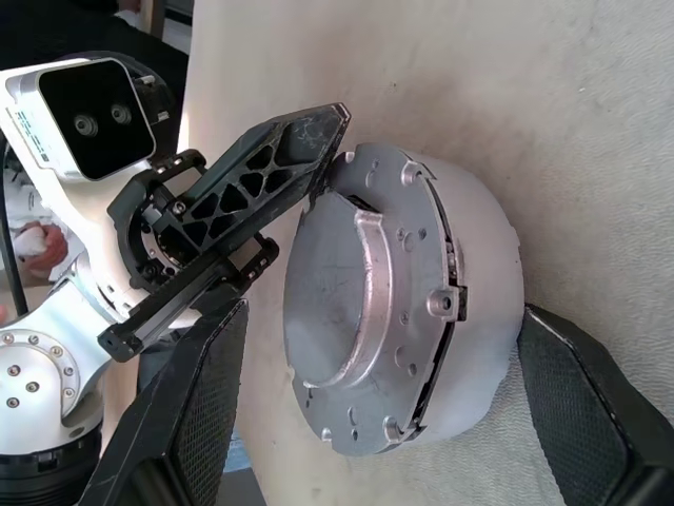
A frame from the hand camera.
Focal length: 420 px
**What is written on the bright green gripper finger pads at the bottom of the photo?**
The finger pads are black, not green.

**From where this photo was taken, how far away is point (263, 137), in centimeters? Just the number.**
12.2

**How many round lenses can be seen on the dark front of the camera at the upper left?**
Two

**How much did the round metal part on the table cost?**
Can't tell from the photo.

